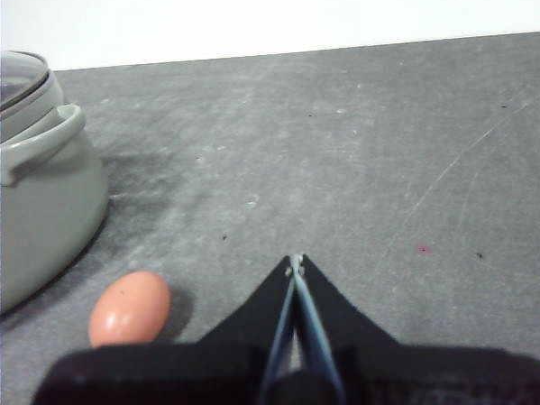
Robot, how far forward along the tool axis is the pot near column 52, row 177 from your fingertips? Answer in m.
Approximately 0.155 m.
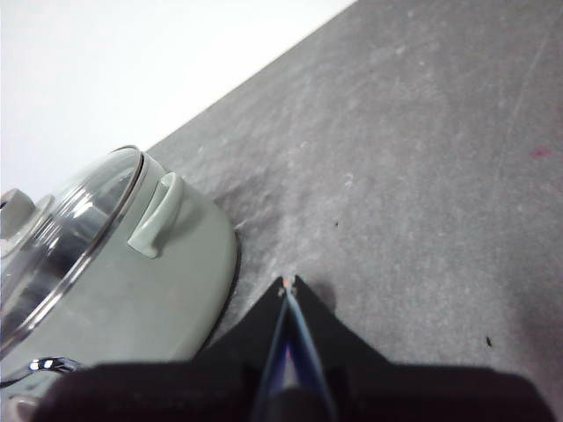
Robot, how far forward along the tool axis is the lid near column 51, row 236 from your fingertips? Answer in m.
Approximately 0.228 m.
